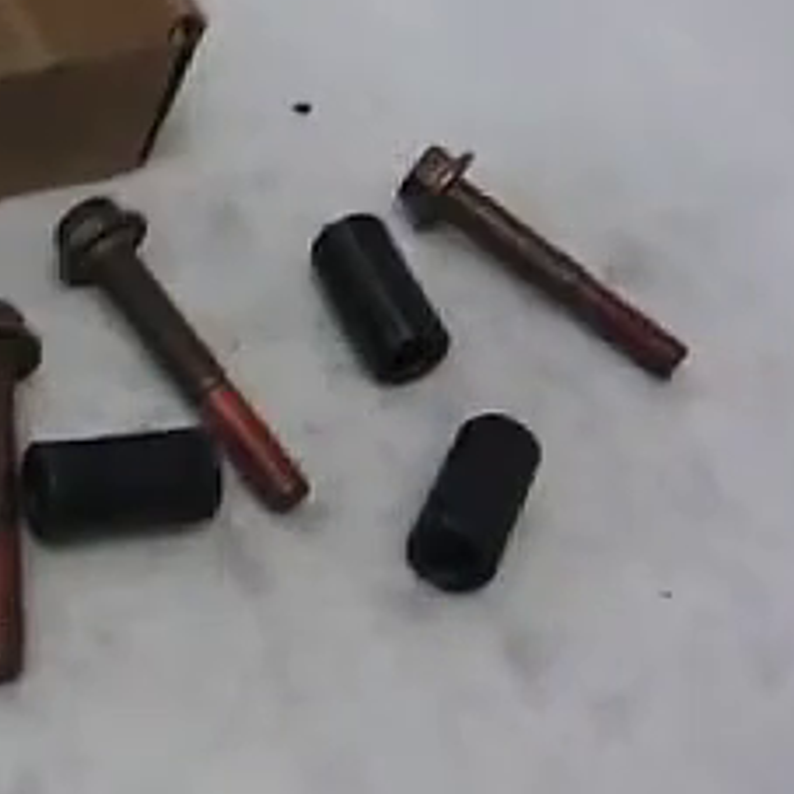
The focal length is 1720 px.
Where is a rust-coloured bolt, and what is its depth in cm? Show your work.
Location: (96, 239)
Edge pixels: (72, 215), (307, 478)
Apparent span = √((307 − 72)² + (478 − 215)²) = 353 px
True span ≈ 7.0 cm
Depth = focal length × true span / apparent span = 1720 × 7.0 / 353 = 34.1 cm
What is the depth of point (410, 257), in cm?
38.3
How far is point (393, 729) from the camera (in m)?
0.309
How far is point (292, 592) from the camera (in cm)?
32.0
